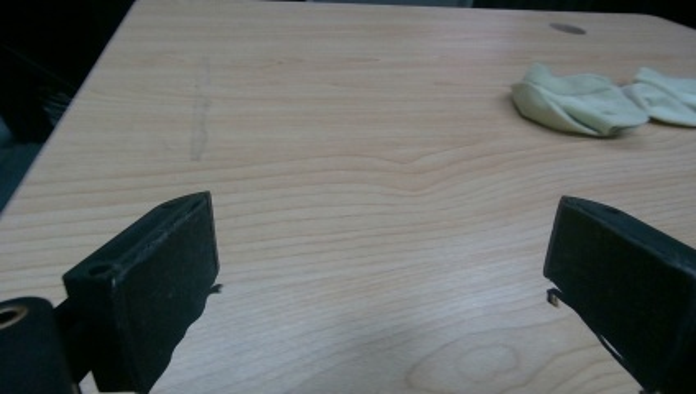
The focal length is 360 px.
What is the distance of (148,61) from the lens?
0.969 ft

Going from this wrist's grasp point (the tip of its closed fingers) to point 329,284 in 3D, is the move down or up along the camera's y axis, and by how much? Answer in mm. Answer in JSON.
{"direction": "down", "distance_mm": 29}

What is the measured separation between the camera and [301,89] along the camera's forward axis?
0.281 m

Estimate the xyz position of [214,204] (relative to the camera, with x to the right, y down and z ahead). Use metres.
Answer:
(-0.067, 0.003, 0.178)

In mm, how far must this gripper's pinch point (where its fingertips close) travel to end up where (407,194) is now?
87

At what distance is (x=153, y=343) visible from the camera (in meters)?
0.066

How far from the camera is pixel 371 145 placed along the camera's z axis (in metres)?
0.230

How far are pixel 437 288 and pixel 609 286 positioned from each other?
0.083 metres

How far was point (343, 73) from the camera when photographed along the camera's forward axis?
1.025ft

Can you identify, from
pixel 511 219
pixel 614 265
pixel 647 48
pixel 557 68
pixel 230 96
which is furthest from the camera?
pixel 647 48

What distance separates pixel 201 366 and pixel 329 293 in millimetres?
53

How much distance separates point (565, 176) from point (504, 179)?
43mm

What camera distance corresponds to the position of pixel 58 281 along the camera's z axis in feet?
0.456

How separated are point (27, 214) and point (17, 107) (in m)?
1.253

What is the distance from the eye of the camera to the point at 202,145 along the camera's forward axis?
0.701ft

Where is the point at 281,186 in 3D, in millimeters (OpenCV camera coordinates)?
(-36, -6, 192)

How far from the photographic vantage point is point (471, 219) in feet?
0.611

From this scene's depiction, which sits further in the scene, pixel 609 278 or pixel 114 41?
pixel 114 41

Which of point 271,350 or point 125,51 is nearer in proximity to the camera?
point 271,350

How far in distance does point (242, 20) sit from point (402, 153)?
0.289 meters

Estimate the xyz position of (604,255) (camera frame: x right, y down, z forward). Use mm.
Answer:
(54, 12, 75)

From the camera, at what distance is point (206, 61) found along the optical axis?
0.306 m

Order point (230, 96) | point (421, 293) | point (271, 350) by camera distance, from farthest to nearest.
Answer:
point (230, 96)
point (421, 293)
point (271, 350)

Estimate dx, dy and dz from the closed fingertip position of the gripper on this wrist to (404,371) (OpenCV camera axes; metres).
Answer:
(0.010, 0.054, 0.011)

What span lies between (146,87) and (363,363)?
0.249 m

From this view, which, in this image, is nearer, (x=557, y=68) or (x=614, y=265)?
(x=614, y=265)

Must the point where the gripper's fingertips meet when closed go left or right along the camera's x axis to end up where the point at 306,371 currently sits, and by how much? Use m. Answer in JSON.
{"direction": "left", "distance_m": 0.024}
